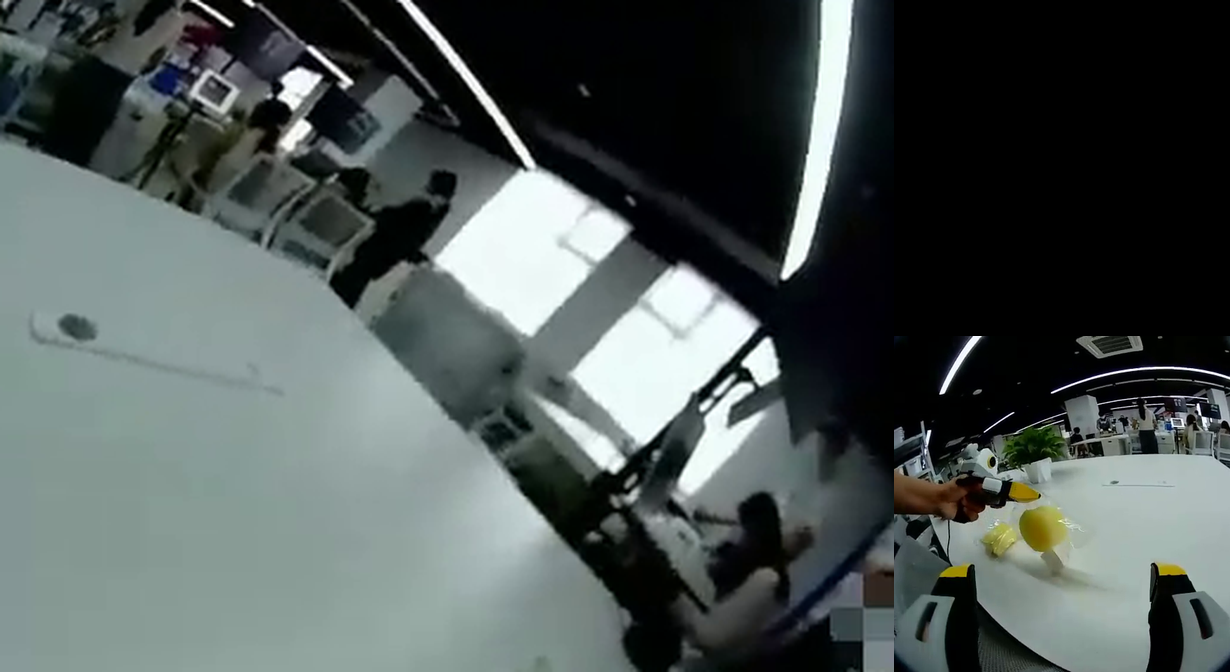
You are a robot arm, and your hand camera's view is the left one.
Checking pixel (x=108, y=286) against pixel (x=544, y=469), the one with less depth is pixel (x=108, y=286).
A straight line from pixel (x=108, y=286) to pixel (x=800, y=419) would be 131.1 centimeters long.
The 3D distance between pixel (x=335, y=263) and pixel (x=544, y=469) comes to 191.5 centimeters.
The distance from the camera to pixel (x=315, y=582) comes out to 30.5 centimeters.
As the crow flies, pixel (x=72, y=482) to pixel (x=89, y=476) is 1.4 centimeters.
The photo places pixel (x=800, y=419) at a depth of 96.5 centimeters.
